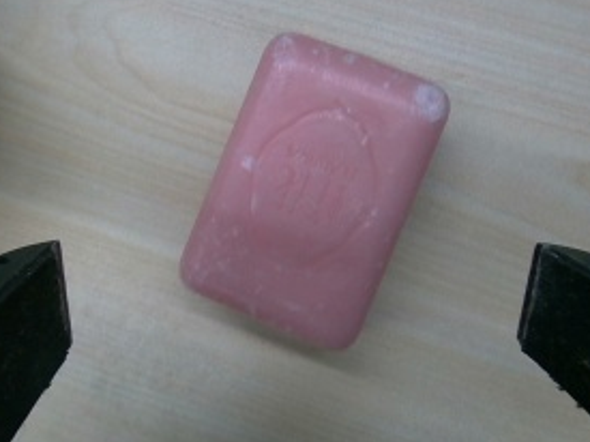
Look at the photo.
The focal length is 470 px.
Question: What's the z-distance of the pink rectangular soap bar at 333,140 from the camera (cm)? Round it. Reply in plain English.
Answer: Somewhere near 12 cm.

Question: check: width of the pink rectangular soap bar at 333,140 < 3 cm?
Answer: No

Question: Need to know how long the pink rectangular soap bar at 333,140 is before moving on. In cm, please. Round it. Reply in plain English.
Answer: Somewhere around 7 cm.

